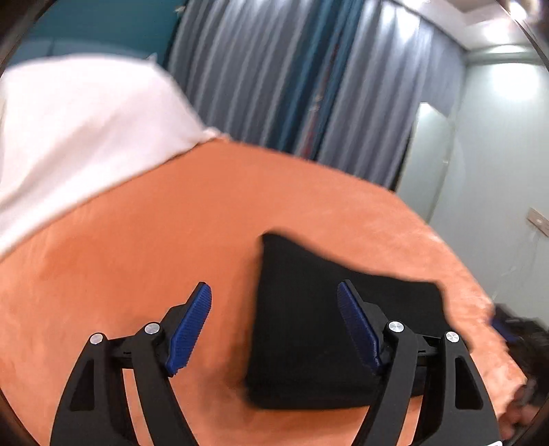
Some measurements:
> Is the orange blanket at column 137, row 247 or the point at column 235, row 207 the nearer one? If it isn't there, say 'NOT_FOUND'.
the orange blanket at column 137, row 247
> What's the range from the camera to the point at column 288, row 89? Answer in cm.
142.1cm
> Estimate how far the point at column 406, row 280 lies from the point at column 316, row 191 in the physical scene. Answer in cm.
45.9cm
